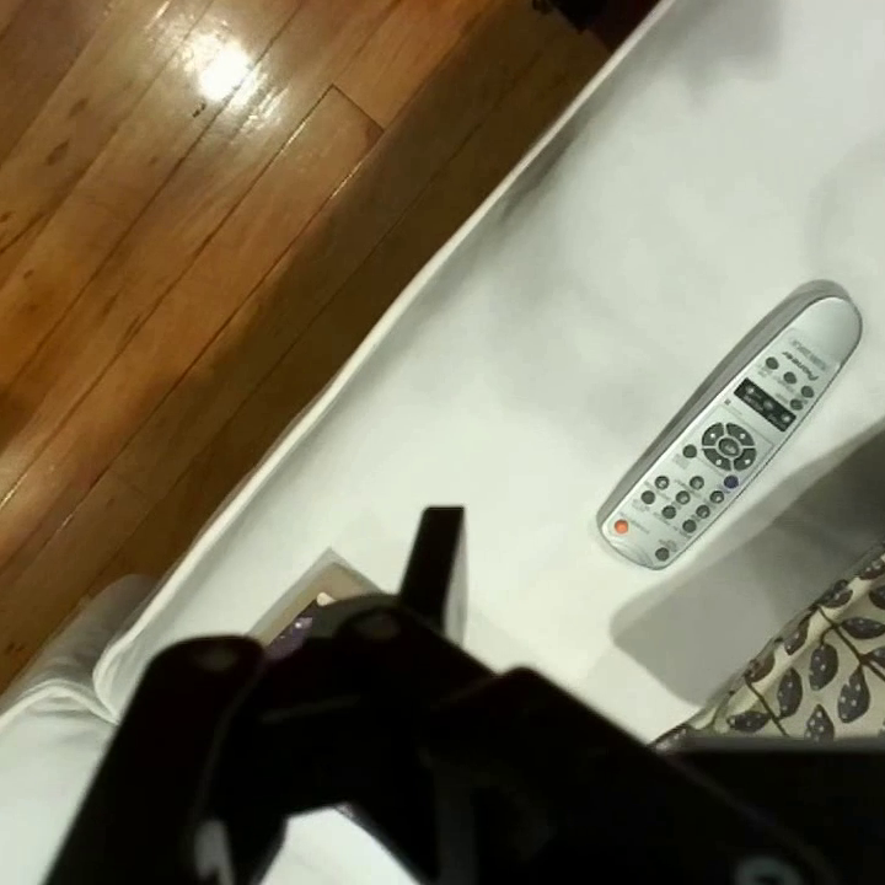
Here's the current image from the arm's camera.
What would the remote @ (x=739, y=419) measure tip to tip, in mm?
Roughly 170mm at its longest.
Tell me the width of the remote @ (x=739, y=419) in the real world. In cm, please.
Looks like 4.9cm.
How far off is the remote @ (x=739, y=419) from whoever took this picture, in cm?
The remote @ (x=739, y=419) sits about 43.9cm away.
